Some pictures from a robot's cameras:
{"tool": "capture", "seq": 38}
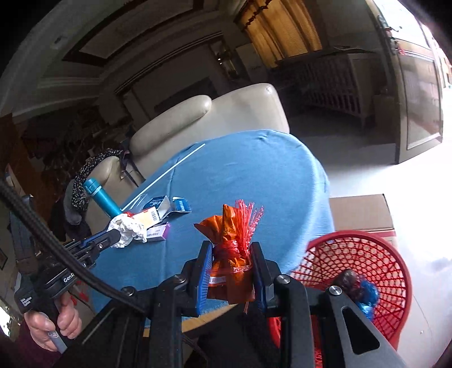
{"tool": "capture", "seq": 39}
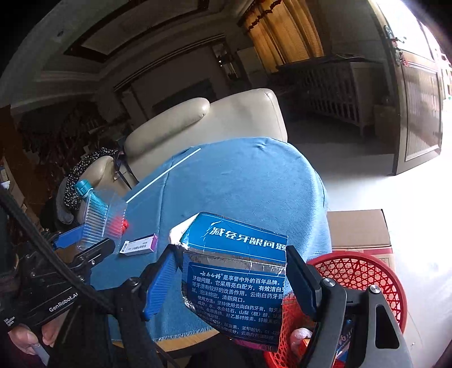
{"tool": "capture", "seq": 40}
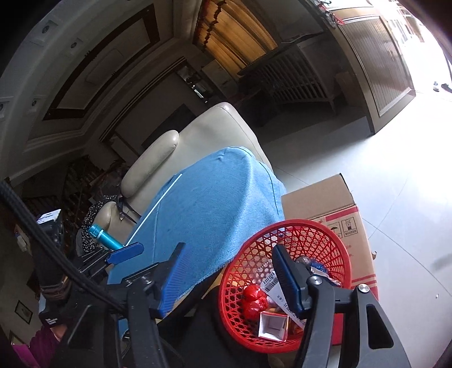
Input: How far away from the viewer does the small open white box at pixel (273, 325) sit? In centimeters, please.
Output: The depth is 21.3 centimeters.
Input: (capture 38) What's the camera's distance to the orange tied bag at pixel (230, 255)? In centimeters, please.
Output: Depth: 10.8 centimeters.
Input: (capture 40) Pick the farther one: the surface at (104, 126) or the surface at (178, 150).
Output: It would be the surface at (104, 126).
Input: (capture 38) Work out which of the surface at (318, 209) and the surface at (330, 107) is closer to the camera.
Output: The surface at (318, 209), by the look of it.
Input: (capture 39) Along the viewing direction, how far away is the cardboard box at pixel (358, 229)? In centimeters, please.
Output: Somewhere near 37.0 centimeters.
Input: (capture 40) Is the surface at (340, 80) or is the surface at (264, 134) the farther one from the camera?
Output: The more distant is the surface at (264, 134).
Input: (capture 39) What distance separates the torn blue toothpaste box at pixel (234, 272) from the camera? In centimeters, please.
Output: Depth: 9.7 centimeters.
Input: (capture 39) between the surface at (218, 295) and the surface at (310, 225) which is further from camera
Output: Looks like the surface at (310, 225).
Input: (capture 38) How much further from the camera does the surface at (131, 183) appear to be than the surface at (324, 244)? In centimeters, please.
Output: Depth difference is 68.3 centimeters.
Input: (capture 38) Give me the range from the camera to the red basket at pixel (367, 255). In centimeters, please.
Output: Its depth is about 23.2 centimeters.
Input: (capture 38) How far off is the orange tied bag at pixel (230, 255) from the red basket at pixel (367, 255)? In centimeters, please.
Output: About 29.3 centimeters, straight-line.
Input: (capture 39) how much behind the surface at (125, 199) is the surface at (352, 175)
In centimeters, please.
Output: About 35.4 centimeters.
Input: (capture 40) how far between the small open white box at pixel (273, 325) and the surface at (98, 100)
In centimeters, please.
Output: Approximately 476.6 centimeters.
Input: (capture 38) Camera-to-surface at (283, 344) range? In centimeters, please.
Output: 4.3 centimeters, roughly.
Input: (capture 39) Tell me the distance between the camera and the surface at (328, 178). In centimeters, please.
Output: That's 119.6 centimeters.
